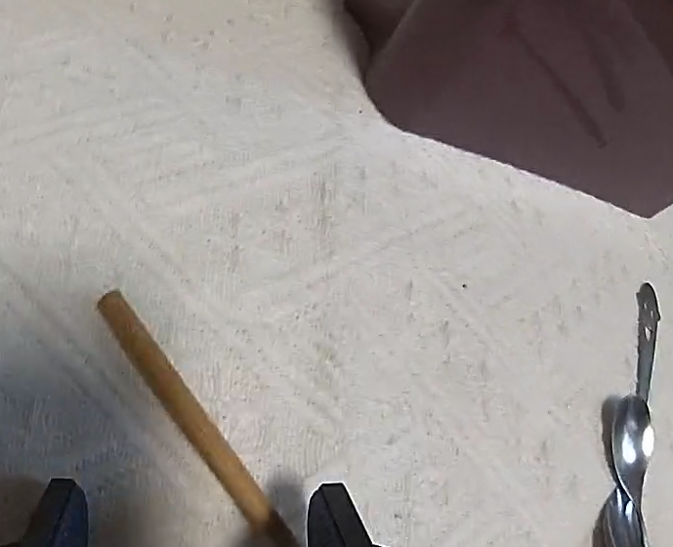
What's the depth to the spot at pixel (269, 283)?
15.6 cm
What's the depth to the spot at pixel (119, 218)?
14.5 cm
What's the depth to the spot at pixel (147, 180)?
15.3 cm
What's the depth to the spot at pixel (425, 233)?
19.2 cm
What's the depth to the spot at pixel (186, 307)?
14.3 cm
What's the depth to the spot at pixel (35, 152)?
14.1 cm
